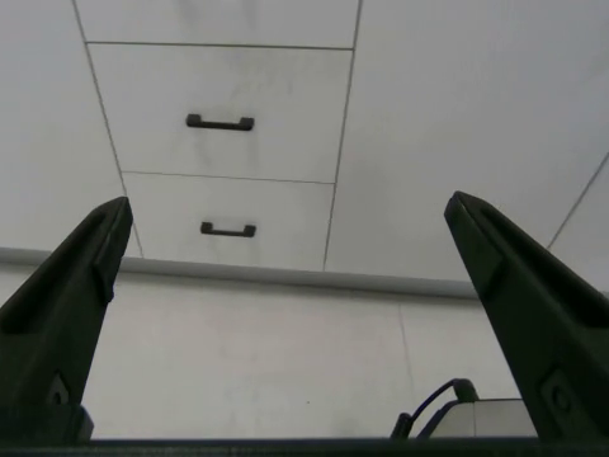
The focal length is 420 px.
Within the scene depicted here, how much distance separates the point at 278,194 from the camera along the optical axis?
718 mm

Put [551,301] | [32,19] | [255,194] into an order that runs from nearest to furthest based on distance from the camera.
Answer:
[551,301] < [32,19] < [255,194]

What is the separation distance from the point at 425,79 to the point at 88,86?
0.49 metres

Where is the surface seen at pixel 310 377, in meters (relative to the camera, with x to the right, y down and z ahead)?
(0.010, 0.281, 0.783)

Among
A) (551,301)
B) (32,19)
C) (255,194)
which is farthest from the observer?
(255,194)

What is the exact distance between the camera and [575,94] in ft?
2.00

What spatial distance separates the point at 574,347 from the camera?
8.2 cm

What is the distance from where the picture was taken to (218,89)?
0.60 m

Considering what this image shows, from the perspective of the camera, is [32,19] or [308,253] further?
[308,253]

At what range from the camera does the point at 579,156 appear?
67.5 cm

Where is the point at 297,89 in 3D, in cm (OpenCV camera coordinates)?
(-1.1, -19.8, 59.8)

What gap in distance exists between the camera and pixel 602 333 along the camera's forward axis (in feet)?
0.27

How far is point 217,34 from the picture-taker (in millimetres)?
554

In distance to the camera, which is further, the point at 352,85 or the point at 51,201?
the point at 51,201

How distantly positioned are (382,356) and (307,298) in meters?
0.19

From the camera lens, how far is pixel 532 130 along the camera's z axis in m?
0.64

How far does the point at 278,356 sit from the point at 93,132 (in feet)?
1.72

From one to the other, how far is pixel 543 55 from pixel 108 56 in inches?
23.17

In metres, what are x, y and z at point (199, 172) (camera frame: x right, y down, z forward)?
(-0.177, -0.095, 0.692)

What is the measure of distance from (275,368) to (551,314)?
0.75 m

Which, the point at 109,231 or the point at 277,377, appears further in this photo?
the point at 277,377

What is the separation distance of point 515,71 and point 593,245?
1.270 ft

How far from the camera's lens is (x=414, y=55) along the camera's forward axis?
56.8 centimetres
